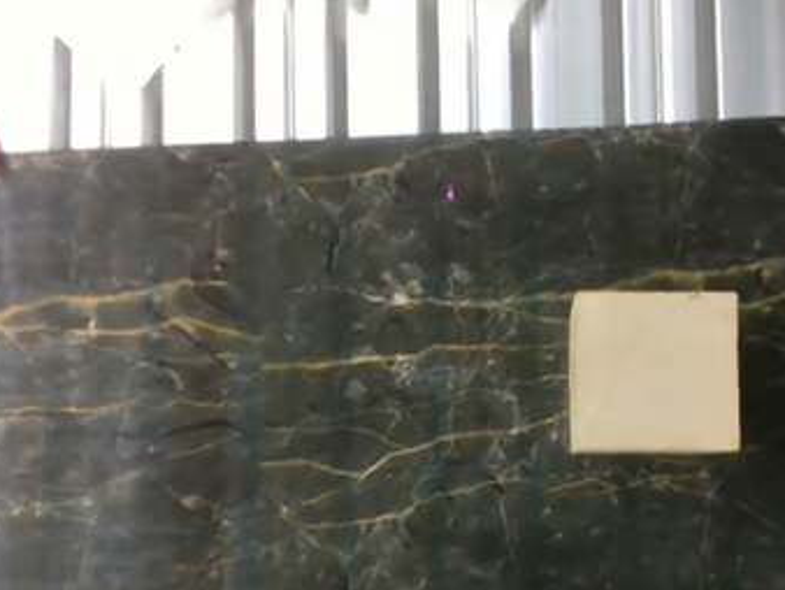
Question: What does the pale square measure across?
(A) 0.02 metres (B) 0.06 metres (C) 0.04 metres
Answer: (B)

